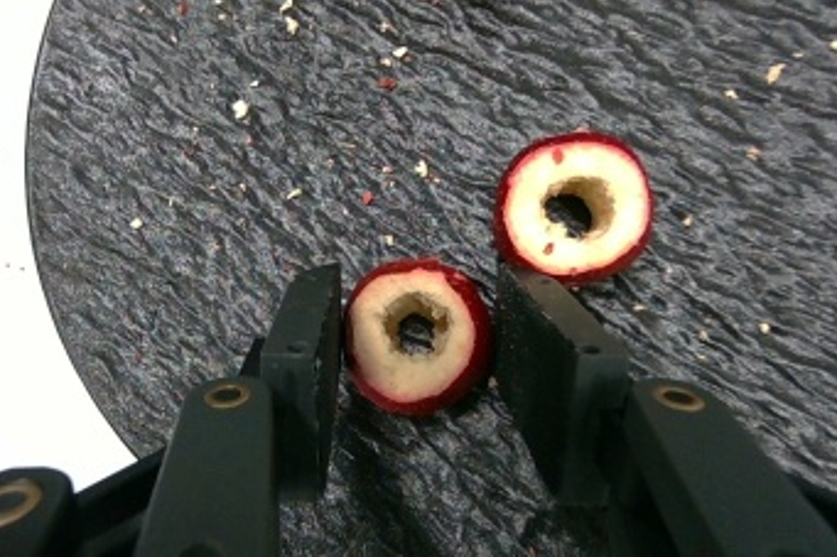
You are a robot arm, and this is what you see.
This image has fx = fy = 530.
the round fruit slice at (418, 327) physical width = 0.024 meters.
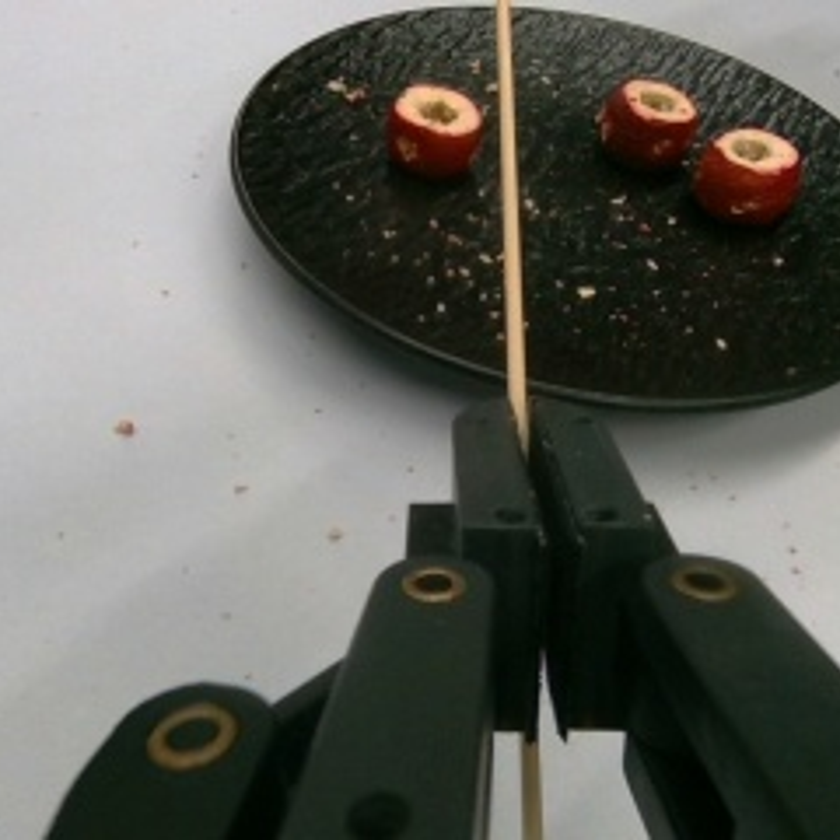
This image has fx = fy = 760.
the red fruit chunk at (432, 131) physical width = 0.027 meters.
